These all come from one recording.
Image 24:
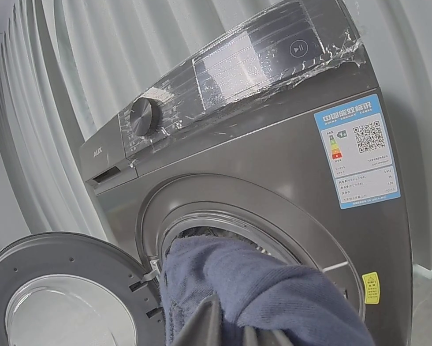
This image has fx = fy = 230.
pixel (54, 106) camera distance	1.298m.
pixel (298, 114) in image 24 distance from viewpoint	0.229m.
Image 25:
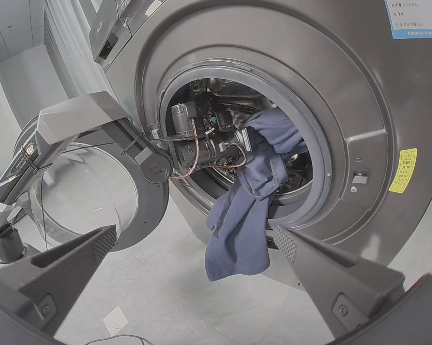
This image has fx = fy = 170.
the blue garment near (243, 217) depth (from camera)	0.342m.
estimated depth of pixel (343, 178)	0.180m.
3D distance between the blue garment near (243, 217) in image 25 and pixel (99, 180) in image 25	0.340m.
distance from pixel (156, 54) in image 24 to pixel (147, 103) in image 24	0.809m.
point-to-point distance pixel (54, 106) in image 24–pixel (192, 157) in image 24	1.481m.
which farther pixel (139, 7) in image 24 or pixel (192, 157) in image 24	Pixel (139, 7) in image 24.
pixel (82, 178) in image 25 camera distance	0.339m.
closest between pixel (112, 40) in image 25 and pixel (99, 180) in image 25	Pixel (112, 40) in image 25.
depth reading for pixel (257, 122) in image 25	0.255m.
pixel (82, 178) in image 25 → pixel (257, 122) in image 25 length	0.407m.
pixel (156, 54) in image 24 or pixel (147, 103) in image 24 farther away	Pixel (156, 54) in image 24.
